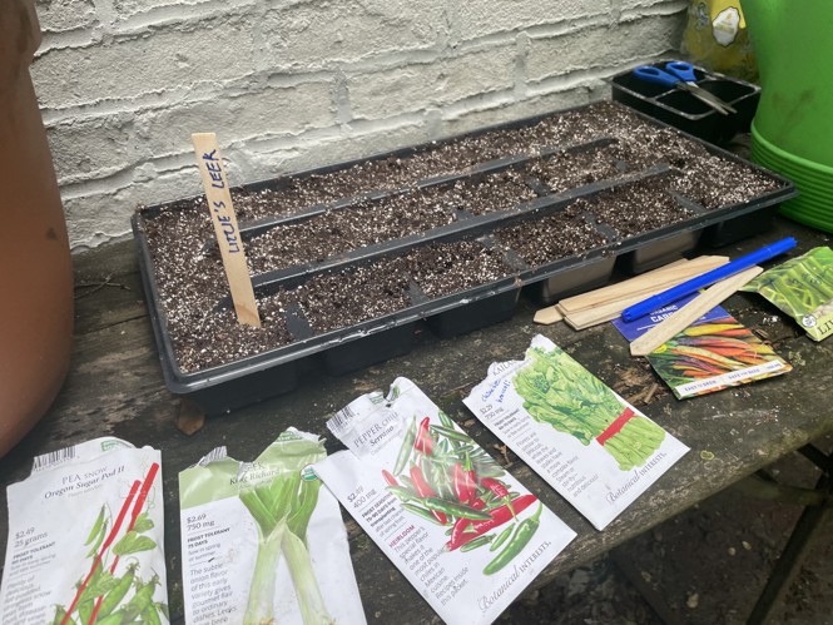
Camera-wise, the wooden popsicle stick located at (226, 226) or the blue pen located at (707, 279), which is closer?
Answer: The wooden popsicle stick is closer to the camera.
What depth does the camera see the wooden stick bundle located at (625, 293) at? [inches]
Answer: That's 24.3in.
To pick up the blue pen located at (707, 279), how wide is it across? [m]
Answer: Approximately 0.009m.
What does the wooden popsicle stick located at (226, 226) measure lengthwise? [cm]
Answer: 12.1cm.
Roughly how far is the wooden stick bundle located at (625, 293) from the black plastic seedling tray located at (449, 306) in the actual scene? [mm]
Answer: My estimate is 139mm.
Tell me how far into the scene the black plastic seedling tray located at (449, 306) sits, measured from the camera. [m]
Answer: The depth is 0.568m.
